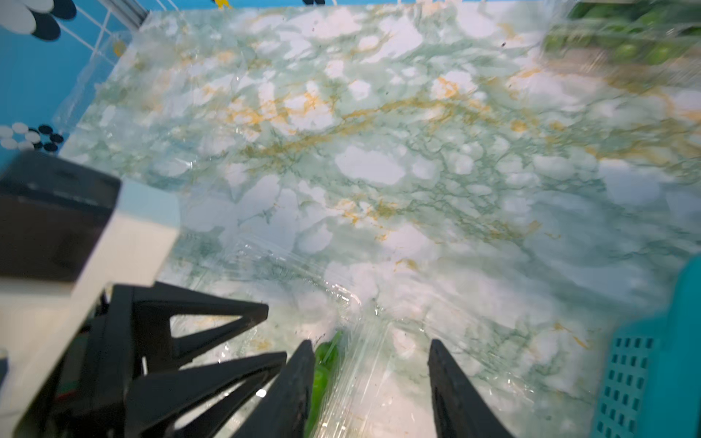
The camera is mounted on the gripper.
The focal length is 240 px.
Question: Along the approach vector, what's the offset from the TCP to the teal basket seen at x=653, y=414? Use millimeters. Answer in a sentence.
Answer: Measured along the approach axis, the fingertips are short of the teal basket seen at x=653, y=414 by 7 millimeters.

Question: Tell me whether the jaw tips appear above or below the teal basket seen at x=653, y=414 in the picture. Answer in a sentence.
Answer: The jaw tips appear above the teal basket seen at x=653, y=414 in the picture.

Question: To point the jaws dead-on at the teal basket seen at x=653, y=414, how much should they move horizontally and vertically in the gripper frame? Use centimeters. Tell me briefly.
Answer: Go 14.6 centimeters right and 5.2 centimeters down.

